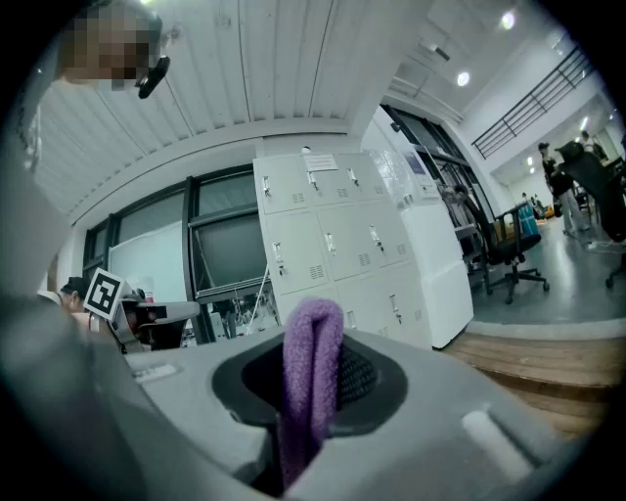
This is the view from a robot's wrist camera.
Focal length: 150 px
Q1. Need to know the nearer one: the surface at (323, 171) or the surface at (249, 305).
A1. the surface at (323, 171)

Q2. Need to know the nearer one: the surface at (335, 115) or the surface at (407, 247).
A2. the surface at (407, 247)

Q3. Need to know the nearer one: the surface at (443, 247) or the surface at (229, 125).
A3. the surface at (443, 247)

Q4. Can you tell how far the surface at (417, 211) is from the camera?
A4. It's roughly 93 cm from the lens.

Q5. Find the distance between the surface at (229, 125) and the surface at (417, 211).
A5. It comes to 224 cm.

Q6. what's the real distance the surface at (407, 247) to the surface at (249, 305)
A6. Roughly 154 cm in a straight line.

